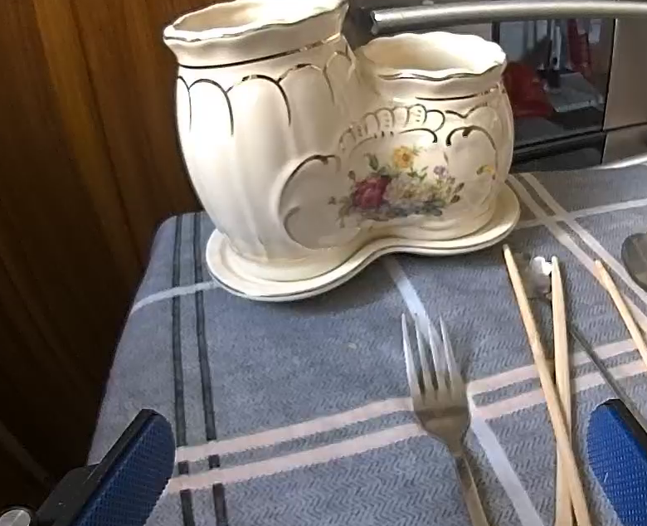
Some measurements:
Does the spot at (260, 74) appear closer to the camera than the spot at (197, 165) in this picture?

Yes

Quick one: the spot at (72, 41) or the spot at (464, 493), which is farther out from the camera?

The spot at (72, 41)

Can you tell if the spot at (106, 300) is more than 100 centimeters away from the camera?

No

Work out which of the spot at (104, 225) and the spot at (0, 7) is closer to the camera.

The spot at (0, 7)

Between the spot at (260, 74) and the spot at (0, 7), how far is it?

29.9 centimeters

